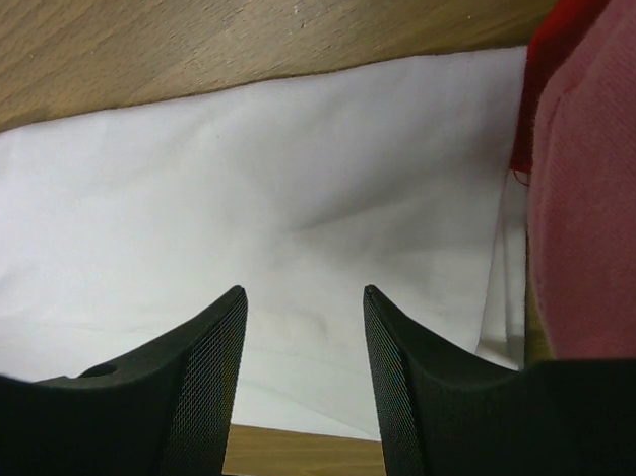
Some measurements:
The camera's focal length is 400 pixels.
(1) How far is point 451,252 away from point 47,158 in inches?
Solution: ~7.9 in
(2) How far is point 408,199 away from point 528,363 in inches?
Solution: ~4.1 in
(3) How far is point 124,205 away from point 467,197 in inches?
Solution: ~6.5 in
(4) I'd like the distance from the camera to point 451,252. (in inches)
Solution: ~6.6 in
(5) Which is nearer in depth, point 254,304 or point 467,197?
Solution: Point 467,197
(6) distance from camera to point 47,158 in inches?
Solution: ~7.8 in
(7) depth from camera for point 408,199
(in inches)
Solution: ~6.3 in
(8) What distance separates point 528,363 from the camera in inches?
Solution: ~7.5 in
